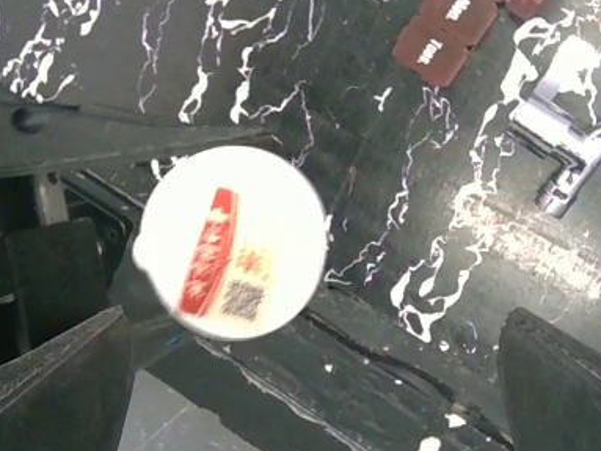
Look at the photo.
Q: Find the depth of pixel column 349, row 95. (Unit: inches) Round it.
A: 18 inches
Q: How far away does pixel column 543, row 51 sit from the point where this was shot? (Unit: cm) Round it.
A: 40 centimetres
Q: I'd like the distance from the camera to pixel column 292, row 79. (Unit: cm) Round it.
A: 46 centimetres
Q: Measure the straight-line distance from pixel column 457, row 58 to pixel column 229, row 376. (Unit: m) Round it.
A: 0.29 metres
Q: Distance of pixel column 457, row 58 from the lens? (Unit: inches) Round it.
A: 16 inches
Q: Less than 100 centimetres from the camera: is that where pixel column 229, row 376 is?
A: yes
